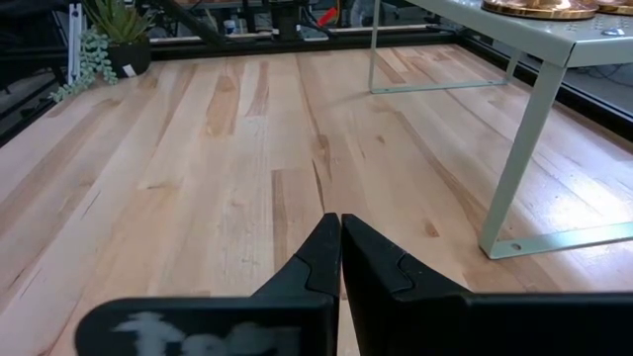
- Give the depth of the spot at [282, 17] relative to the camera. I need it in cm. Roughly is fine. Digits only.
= 64
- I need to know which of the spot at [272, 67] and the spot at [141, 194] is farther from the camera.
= spot at [272, 67]
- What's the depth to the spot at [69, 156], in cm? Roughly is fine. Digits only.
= 36
